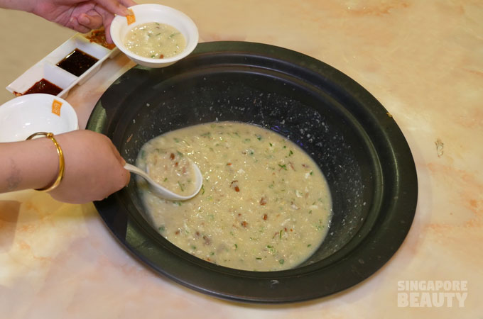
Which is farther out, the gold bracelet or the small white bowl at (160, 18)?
The small white bowl
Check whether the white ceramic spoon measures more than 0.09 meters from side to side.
No
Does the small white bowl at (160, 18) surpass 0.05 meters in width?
Yes
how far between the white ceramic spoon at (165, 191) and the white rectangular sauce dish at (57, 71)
Approximately 0.205 meters
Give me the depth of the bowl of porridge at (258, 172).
Approximately 0.875 meters
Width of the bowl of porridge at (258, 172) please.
Approximately 0.419 meters
